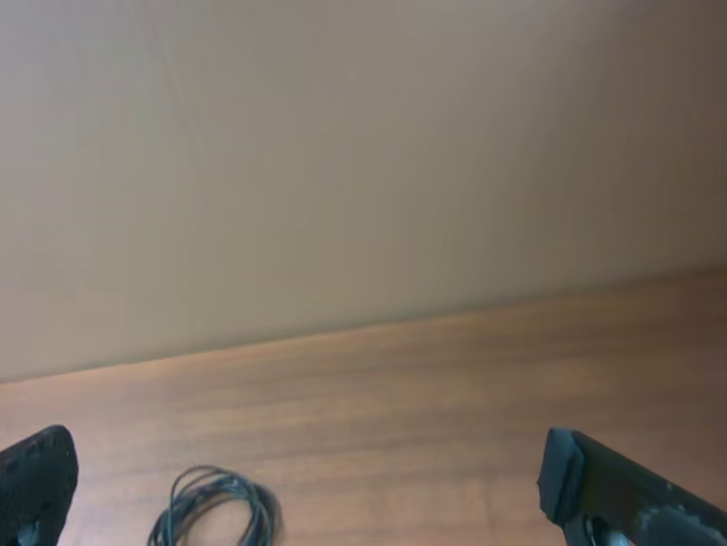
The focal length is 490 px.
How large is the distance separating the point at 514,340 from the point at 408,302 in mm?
163

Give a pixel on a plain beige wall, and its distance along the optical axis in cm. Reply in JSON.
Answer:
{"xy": [321, 182], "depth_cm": 66.1}

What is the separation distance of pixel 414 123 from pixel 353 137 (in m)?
0.078

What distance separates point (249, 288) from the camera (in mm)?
739

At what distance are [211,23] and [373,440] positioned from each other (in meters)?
0.521

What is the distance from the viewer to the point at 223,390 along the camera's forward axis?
690 mm

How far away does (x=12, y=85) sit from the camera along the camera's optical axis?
575 millimetres

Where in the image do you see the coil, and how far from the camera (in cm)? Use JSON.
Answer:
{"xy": [217, 513], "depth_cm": 52.0}

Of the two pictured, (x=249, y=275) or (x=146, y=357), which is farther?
(x=146, y=357)

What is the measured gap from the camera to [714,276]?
72.8 cm

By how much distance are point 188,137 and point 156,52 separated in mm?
106

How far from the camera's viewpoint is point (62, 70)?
57.0 cm

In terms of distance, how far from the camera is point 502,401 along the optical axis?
594 millimetres

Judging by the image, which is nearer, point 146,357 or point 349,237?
point 349,237

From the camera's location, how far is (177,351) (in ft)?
2.599

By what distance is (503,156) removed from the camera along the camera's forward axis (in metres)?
0.655

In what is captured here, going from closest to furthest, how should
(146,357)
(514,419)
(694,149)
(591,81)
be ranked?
(514,419)
(591,81)
(694,149)
(146,357)

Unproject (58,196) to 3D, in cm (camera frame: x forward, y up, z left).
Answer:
(65.0, 10.8, 42.9)

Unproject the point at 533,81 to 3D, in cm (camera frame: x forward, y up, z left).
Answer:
(60.9, 23.1, -20.3)
